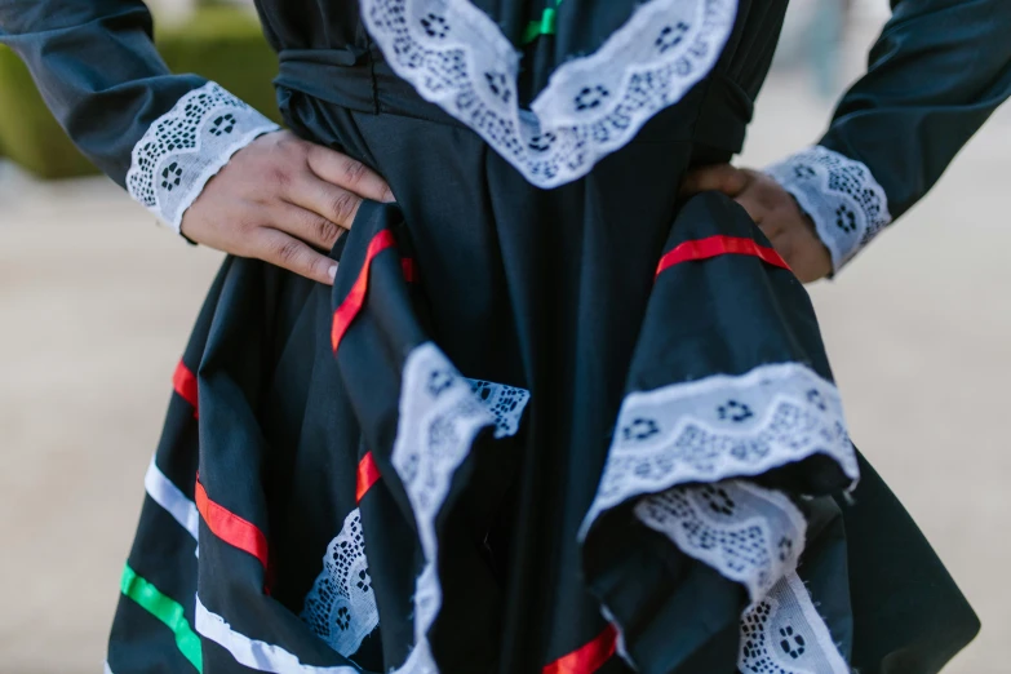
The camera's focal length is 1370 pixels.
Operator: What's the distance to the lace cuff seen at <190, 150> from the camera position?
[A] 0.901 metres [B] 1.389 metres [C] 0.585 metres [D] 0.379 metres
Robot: A
